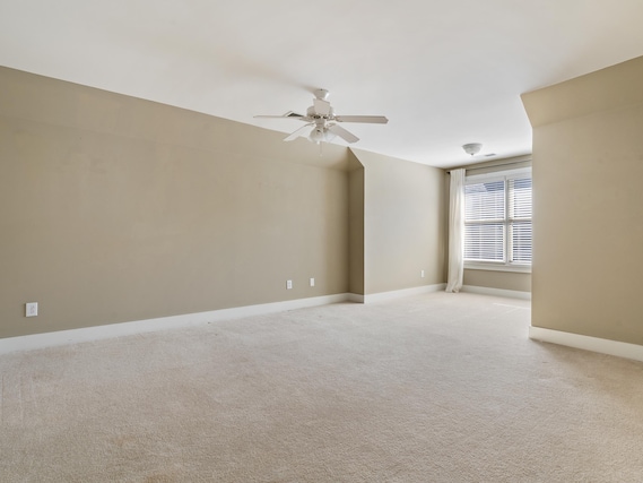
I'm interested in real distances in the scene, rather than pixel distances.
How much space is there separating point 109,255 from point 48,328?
0.90 meters

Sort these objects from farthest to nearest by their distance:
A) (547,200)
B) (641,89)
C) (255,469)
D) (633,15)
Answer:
(547,200) > (641,89) > (633,15) > (255,469)

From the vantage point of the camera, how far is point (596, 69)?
2906 mm

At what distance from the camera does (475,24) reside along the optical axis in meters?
2.29

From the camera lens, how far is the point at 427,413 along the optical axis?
2.15 metres

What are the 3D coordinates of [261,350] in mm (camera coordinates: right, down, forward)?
(-591, 1072, 3408)

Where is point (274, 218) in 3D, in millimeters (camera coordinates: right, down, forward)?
(-706, -338, 5138)

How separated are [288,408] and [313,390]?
12.0 inches

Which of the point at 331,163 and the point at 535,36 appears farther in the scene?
the point at 331,163

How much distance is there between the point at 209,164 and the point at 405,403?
3653 mm

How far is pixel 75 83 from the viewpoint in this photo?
3.18 metres

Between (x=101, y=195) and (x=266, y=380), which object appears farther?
(x=101, y=195)

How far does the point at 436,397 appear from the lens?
2.36 metres

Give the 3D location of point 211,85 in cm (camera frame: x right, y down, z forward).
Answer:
(-103, -146, 324)

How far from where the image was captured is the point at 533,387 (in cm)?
251

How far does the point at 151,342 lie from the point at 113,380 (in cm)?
98

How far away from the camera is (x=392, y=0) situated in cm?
207

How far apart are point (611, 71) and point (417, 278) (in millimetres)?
4462

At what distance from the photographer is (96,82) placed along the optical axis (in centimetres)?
315

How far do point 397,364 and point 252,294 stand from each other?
2557 mm

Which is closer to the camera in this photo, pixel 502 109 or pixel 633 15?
pixel 633 15

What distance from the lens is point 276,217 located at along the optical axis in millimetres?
5161

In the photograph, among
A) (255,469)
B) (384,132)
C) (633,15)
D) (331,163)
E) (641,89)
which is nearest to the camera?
(255,469)
